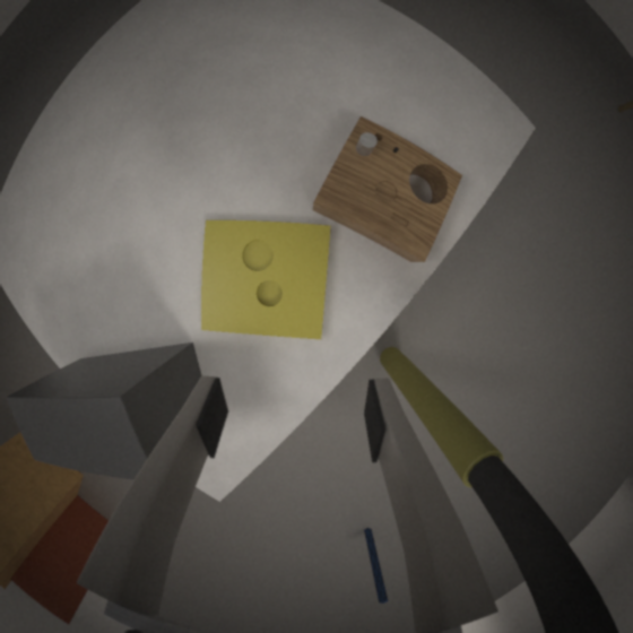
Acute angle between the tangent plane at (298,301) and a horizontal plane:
0 deg
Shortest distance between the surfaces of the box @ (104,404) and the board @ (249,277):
2.7 cm
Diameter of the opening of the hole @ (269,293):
3.2 cm
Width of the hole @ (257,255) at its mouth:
3.8 cm
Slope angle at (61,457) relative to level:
0 deg
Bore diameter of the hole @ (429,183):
5.0 cm
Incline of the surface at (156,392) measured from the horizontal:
90 deg
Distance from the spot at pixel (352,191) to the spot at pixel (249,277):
15.6 cm
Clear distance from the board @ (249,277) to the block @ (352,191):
0.9 cm
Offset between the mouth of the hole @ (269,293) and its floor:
1.0 cm
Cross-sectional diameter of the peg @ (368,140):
1.8 cm
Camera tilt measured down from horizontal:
79 deg
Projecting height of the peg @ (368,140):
2.6 cm
